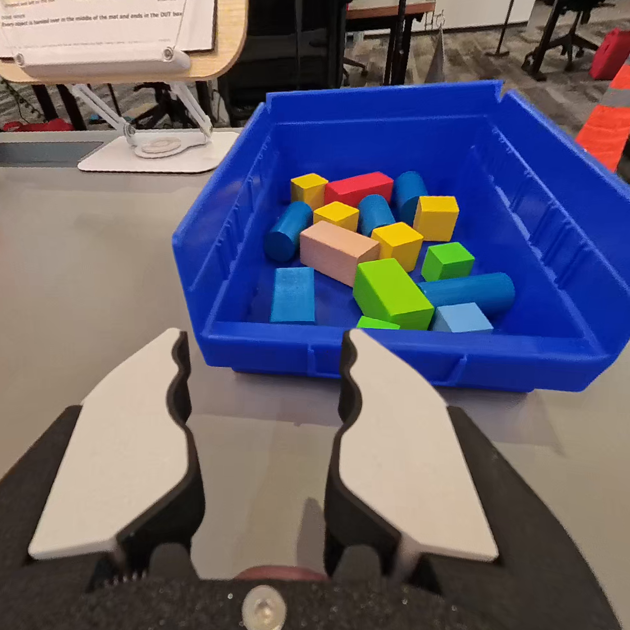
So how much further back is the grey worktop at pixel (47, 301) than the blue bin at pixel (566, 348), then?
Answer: 105 millimeters, approximately.
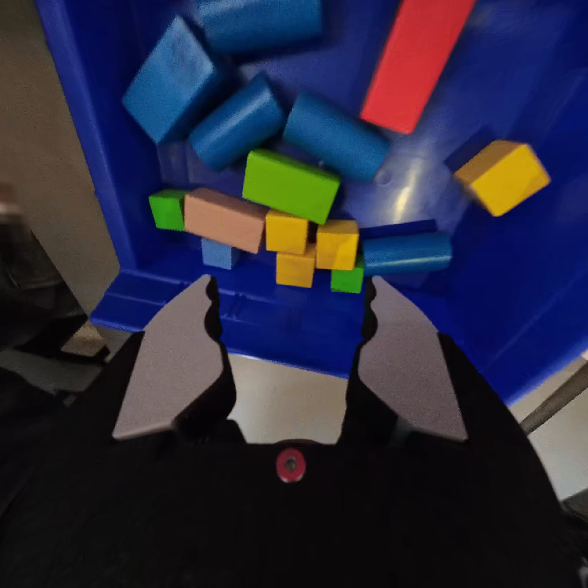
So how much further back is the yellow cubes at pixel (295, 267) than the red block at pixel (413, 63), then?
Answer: 77 millimeters, approximately.
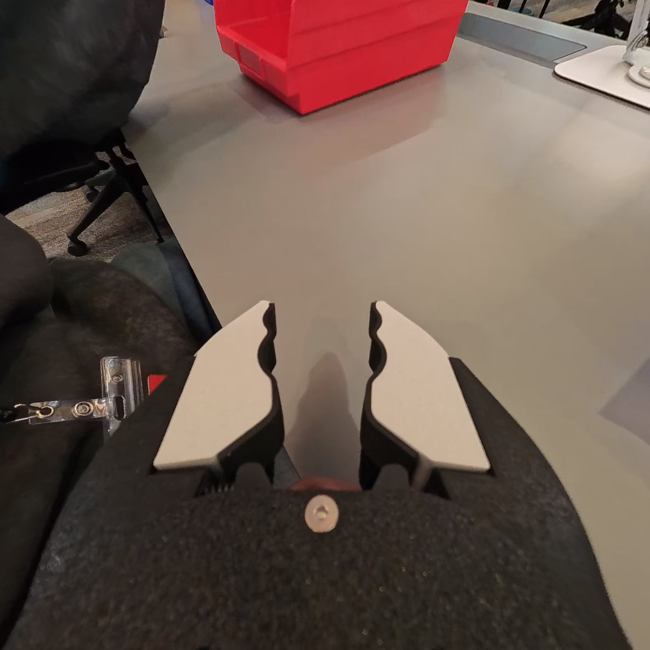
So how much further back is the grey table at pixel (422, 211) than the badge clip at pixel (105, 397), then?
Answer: 72 millimeters, approximately.
